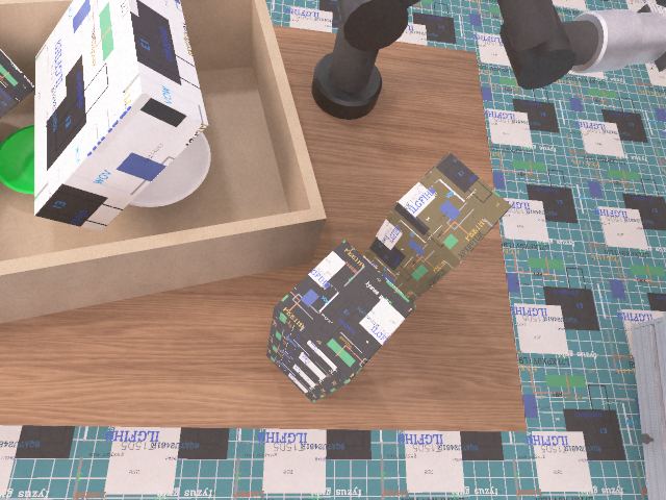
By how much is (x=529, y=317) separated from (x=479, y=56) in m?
1.02

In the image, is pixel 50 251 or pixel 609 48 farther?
pixel 609 48

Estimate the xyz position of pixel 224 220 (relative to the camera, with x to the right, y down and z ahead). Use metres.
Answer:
(-0.126, -0.034, 0.543)

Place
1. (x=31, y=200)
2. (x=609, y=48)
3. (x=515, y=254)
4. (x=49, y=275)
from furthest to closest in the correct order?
(x=515, y=254) → (x=609, y=48) → (x=31, y=200) → (x=49, y=275)

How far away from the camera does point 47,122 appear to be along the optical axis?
451mm

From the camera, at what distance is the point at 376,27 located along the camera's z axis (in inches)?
19.39

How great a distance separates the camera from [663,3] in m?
2.11

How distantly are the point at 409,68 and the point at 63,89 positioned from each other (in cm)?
44.9

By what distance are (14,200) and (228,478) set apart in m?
0.89

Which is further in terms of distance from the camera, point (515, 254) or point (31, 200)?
point (515, 254)

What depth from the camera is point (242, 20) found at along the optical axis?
557 mm

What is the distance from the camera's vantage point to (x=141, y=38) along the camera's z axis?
0.38 metres

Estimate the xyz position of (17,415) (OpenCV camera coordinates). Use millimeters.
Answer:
(-298, 156, 442)

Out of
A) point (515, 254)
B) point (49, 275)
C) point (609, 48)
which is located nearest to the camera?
point (49, 275)

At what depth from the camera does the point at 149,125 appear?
37.0 centimetres

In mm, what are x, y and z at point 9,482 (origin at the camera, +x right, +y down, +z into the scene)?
(-744, 535, 1077)

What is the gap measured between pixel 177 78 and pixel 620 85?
2027mm

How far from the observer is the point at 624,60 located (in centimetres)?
60.1

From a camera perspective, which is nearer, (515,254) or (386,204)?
(386,204)

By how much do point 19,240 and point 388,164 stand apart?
435 mm

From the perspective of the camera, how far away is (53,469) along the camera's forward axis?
1.10m

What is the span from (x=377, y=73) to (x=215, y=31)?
0.686 ft

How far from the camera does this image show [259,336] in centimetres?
50.4
